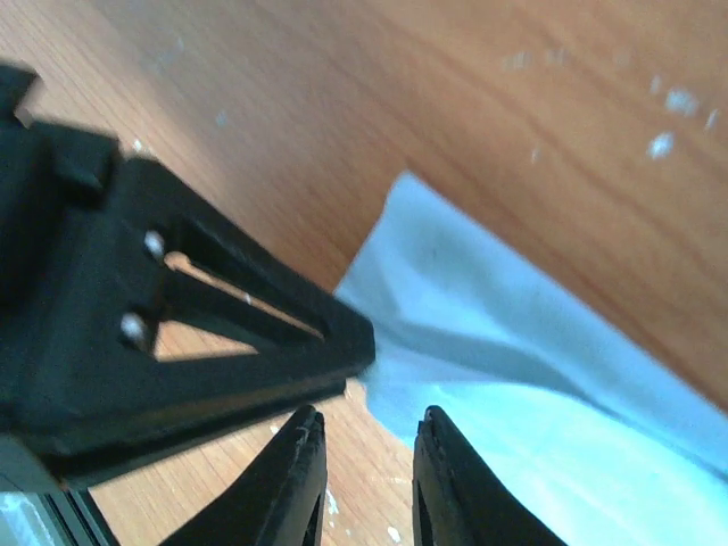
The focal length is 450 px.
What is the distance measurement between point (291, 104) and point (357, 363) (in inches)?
3.39

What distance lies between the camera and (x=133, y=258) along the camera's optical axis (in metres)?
0.09

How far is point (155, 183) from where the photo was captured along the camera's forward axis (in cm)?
10.5

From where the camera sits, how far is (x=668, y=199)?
0.10 metres

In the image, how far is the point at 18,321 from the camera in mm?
77

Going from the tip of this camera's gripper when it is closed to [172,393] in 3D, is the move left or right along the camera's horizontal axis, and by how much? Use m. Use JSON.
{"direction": "left", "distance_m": 0.039}

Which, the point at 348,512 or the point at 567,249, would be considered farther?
the point at 348,512

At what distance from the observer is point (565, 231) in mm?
108

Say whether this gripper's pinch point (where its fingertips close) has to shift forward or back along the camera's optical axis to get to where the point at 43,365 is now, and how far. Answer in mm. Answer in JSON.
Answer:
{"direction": "back", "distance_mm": 21}

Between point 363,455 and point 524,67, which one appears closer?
point 524,67

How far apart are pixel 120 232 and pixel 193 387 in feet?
0.12

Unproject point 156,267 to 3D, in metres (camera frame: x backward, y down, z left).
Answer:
(-0.098, -0.001, 0.046)

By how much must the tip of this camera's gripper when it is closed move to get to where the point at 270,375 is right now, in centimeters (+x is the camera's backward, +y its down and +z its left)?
(-0.8, -0.8, 2.3)

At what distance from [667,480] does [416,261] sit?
81 mm

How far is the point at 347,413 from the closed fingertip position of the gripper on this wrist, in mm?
61

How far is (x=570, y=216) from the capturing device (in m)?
0.11

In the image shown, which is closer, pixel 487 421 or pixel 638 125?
pixel 638 125

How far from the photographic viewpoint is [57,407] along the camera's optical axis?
74 mm

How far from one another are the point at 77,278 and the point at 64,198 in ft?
0.07

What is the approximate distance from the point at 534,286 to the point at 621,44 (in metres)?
0.06

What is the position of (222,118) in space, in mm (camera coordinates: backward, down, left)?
(-163, -56, 52)

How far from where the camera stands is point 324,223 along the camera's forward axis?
0.480ft

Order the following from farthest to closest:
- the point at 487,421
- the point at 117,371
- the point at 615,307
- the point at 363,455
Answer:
1. the point at 363,455
2. the point at 487,421
3. the point at 615,307
4. the point at 117,371

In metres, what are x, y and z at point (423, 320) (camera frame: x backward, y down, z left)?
(-0.132, 0.015, -0.018)

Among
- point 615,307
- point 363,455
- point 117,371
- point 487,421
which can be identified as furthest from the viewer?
point 363,455

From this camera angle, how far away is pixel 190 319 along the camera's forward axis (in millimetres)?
141

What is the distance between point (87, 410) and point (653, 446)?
12.1 cm
